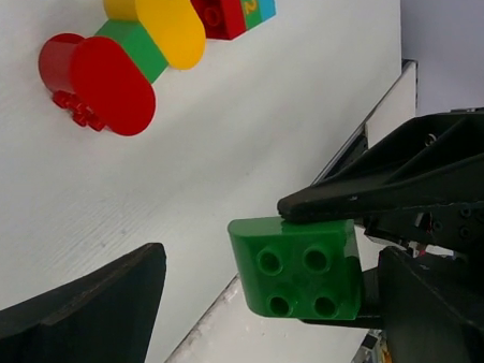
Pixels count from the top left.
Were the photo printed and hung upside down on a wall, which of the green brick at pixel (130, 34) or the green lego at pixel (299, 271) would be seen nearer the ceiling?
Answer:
The green lego
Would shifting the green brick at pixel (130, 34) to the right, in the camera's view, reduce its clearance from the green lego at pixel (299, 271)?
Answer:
Yes
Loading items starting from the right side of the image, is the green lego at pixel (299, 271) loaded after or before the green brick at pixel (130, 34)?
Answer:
Before
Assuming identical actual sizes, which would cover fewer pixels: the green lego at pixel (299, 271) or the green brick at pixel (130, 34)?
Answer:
The green brick
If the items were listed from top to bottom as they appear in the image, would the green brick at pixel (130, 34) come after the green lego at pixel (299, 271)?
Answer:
No
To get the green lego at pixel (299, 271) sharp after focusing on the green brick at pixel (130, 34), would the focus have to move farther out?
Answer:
No
